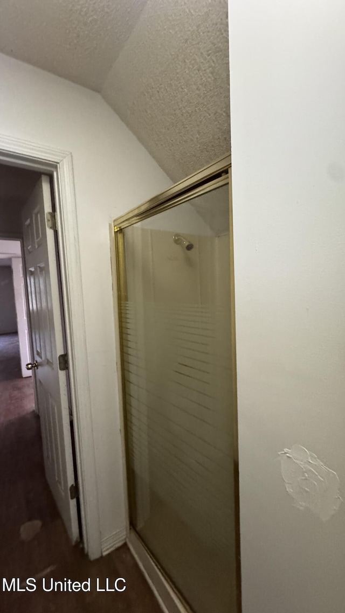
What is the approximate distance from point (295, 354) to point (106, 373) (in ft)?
3.64

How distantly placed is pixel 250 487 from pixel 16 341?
7.96m

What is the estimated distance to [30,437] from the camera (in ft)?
8.65

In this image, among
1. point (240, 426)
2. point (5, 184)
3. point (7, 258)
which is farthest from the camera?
point (7, 258)

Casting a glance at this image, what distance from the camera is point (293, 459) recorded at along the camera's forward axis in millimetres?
541

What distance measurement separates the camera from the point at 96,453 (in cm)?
139

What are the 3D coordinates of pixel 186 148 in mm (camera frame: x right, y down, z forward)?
(67, -767, 1266)

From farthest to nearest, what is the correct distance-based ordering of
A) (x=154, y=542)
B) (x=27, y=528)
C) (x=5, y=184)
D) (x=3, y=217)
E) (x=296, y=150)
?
(x=3, y=217) → (x=5, y=184) → (x=27, y=528) → (x=154, y=542) → (x=296, y=150)

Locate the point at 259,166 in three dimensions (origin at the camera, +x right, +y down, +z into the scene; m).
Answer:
(0.19, -0.30, 0.56)

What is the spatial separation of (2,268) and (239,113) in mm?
9311

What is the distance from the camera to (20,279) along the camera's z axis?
4.64m

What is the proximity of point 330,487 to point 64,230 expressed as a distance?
133 cm

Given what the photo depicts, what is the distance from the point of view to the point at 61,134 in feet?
4.03

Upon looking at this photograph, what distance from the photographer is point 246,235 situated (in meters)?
0.60

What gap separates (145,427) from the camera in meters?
1.35

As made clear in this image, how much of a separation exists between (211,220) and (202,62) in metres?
0.57

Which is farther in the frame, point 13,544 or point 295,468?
point 13,544

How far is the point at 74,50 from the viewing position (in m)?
1.07

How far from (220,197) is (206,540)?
1278 millimetres

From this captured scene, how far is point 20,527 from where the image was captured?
1634 mm

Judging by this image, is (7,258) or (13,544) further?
(7,258)

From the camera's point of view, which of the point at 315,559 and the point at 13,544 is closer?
the point at 315,559

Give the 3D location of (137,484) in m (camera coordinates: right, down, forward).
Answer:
(-0.20, 1.00, 1.47)
